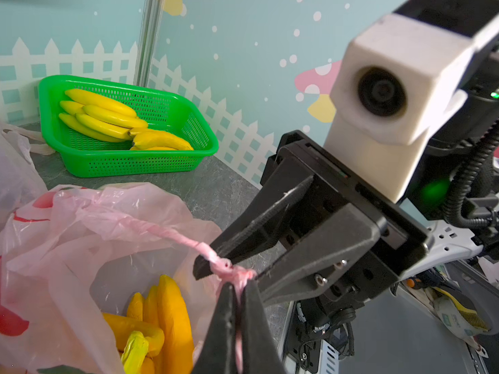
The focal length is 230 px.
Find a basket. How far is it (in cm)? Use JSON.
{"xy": [93, 158], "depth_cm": 45.1}
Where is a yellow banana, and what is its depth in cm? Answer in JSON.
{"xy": [82, 96], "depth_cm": 53.7}
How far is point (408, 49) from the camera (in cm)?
7.1
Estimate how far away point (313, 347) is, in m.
0.446
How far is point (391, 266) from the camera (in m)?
0.127
